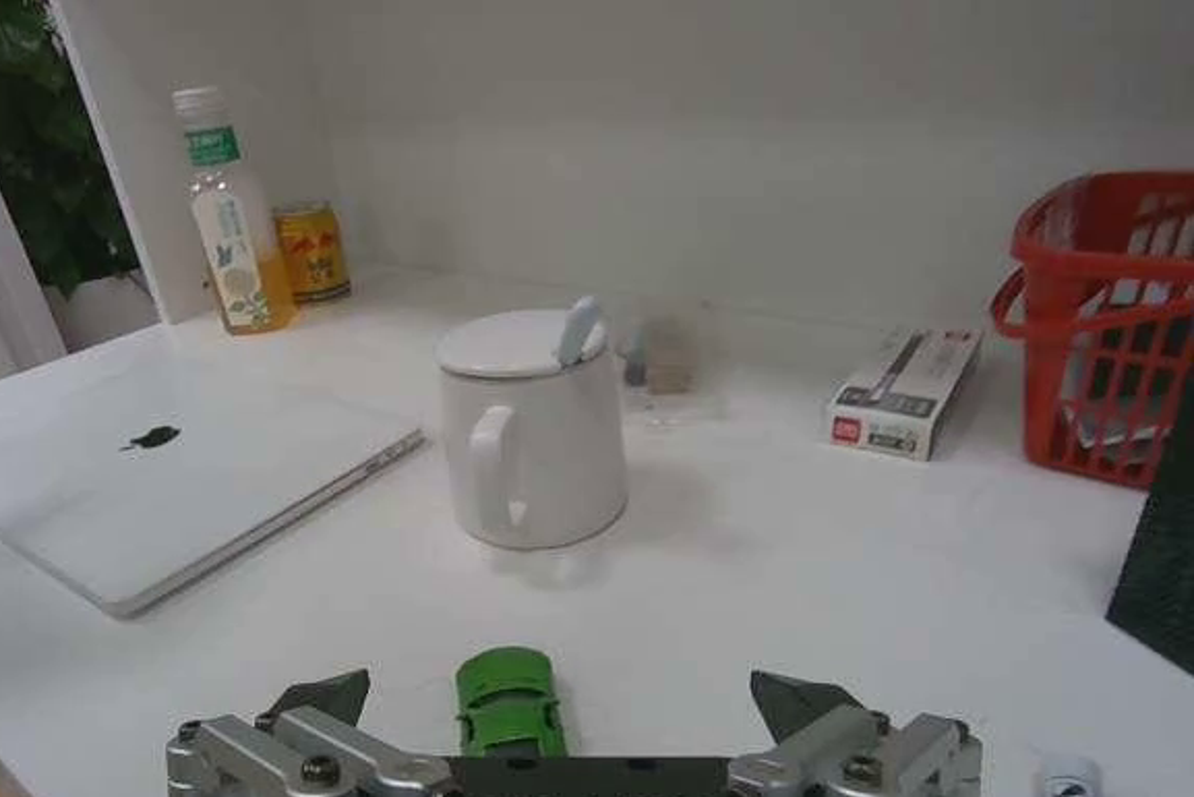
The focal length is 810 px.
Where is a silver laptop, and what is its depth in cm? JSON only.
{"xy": [162, 475], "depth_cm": 47.7}
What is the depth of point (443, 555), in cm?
39.3
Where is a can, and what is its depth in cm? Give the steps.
Pixel: (309, 251)
Edge pixels: (303, 203), (321, 301)
Apparent size = √((321 − 303)² + (301 − 203)²) = 100 px
True size ≈ 8.9 cm
Depth = focal length × true size / apparent size = 810 × 8.9 / 100 = 72.1 cm
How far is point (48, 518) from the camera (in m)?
0.449
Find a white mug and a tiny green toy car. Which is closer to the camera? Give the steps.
White mug: pixel (532, 433), depth ≈ 35.7 cm
Tiny green toy car: pixel (508, 704), depth ≈ 27.3 cm
Depths: 27.3 < 35.7
Closer: tiny green toy car
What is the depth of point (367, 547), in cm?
40.8
